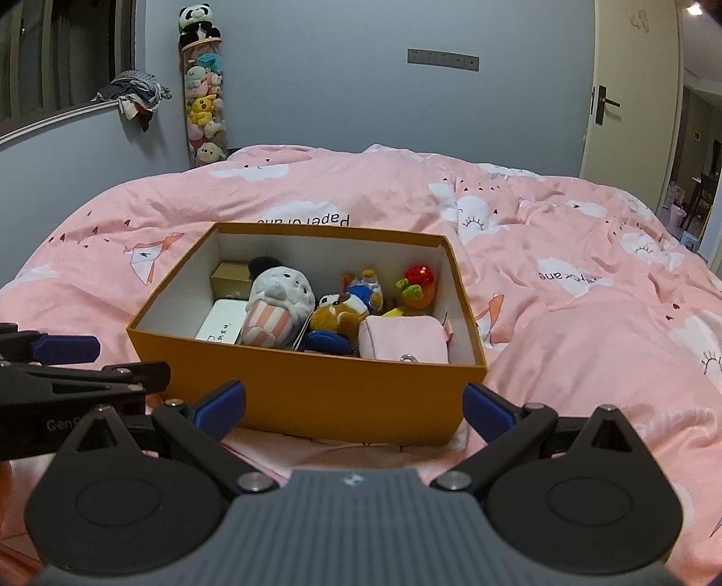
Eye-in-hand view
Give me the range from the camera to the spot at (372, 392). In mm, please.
Roughly 250 mm.
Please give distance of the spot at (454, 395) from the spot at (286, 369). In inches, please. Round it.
About 5 in.
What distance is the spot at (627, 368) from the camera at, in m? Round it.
It's 0.20 m away.
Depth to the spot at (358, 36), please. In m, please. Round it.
1.50 m or so.
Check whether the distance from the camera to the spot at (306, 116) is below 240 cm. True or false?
True
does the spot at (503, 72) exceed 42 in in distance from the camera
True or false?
True
